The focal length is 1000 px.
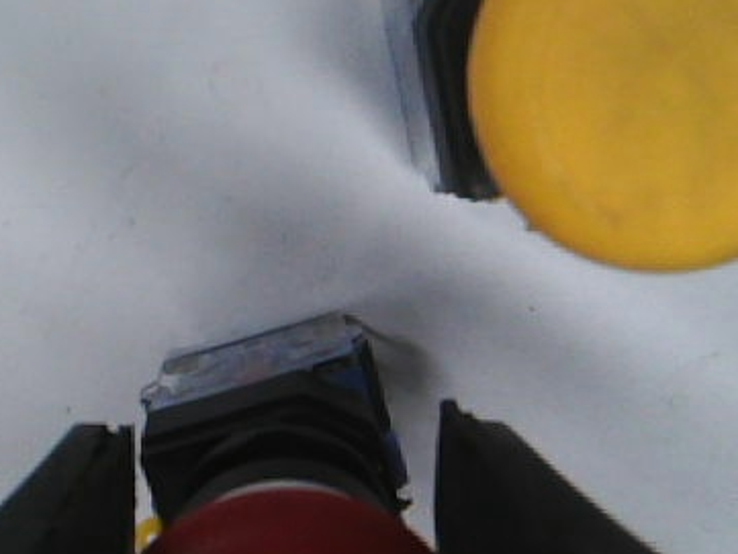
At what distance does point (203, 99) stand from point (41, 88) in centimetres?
2.6

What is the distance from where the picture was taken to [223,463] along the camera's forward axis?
13.0 centimetres

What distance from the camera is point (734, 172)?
9.7cm

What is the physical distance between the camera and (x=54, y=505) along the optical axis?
0.097m

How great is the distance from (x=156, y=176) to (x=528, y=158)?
87 mm

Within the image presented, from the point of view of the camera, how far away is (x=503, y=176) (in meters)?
0.096

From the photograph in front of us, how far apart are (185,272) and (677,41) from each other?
0.098 m

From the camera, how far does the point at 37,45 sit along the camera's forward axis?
6.16 inches

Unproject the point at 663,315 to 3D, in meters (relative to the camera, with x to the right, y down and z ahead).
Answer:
(0.051, 0.007, 0.182)

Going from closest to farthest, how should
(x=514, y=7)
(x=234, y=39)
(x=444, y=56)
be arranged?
(x=514, y=7), (x=444, y=56), (x=234, y=39)

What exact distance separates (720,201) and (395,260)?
81 millimetres

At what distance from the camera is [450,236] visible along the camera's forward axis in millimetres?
173

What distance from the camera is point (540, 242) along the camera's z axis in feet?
0.576

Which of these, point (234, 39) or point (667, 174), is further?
point (234, 39)

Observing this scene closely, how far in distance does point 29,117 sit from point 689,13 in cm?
10.7

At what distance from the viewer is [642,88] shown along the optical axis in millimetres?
93

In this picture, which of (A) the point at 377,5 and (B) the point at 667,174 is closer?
(B) the point at 667,174

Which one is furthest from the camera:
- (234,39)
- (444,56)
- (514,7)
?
(234,39)

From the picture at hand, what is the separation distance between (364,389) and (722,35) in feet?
0.247

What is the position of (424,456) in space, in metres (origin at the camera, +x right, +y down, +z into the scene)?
(0.010, 0.032, 0.182)

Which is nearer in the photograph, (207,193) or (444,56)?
(444,56)

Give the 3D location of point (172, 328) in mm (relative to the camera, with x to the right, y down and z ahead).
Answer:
(-34, 9, 170)

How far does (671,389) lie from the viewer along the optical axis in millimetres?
185
